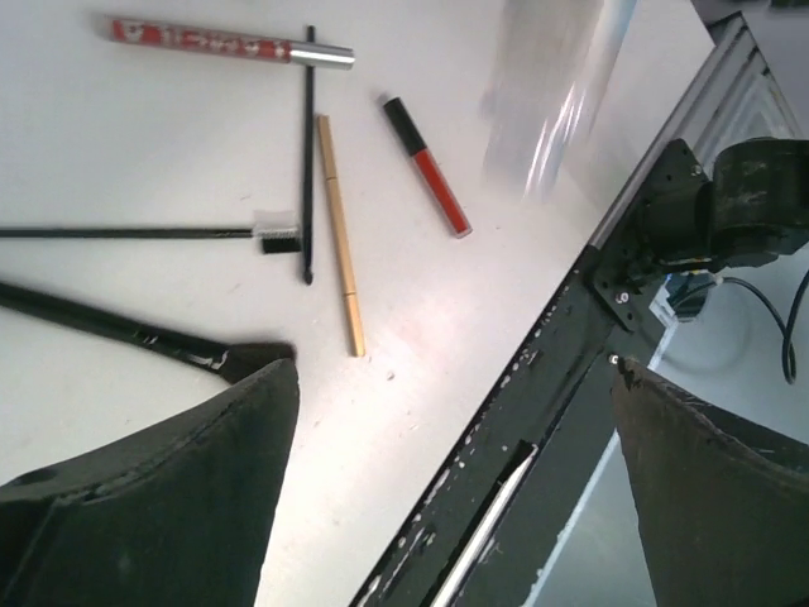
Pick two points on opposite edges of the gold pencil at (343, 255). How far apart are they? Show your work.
True size ≈ 15.4 cm
Edges: (321, 115), (359, 356)
Size in pixels = √((359 - 321)² + (356 - 115)²) = 244 px
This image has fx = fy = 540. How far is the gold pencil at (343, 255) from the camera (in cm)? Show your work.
Depth = focal length · true size / size in pixels = 540 · 15.4 / 244 = 34.1 cm
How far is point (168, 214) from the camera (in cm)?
29.5
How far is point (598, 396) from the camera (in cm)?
45.8
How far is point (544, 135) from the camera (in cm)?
44.8
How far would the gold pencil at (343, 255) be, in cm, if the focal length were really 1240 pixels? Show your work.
Depth = focal length · true size / size in pixels = 1240 · 15.4 / 244 = 78.3 cm
